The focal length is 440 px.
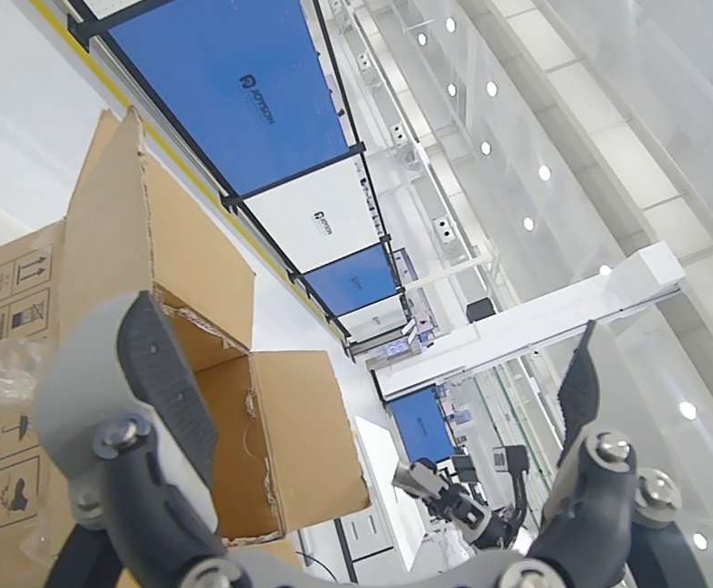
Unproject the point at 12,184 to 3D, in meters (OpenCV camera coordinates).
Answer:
(-1.043, -0.331, 1.310)

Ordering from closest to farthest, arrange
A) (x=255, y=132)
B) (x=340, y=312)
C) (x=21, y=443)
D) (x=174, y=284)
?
(x=21, y=443) < (x=174, y=284) < (x=255, y=132) < (x=340, y=312)

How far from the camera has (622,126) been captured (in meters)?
6.913

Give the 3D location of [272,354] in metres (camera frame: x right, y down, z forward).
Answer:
(-0.116, 0.085, 0.604)

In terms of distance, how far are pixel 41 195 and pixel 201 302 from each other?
1323mm

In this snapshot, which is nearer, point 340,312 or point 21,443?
point 21,443

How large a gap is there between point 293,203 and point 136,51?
1609 mm

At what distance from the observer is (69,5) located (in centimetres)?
205.9

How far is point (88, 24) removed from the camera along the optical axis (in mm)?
2067

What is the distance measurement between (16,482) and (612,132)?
8476mm

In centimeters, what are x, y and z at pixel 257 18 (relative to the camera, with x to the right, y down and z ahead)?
(-52.6, -146.8, 230.9)

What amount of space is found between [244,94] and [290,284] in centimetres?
237.1

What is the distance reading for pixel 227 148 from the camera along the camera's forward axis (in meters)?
2.985

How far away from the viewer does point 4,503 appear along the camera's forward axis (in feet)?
0.801

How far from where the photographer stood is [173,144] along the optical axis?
279.2cm

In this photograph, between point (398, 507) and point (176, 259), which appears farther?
point (398, 507)

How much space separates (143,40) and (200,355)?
7.718 feet

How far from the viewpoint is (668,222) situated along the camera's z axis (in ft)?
20.893

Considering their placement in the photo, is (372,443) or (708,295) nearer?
(372,443)

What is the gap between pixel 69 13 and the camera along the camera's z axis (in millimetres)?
2059

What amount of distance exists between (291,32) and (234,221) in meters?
1.517

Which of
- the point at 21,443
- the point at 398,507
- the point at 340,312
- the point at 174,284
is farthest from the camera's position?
the point at 340,312

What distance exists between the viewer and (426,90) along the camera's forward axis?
980.5cm
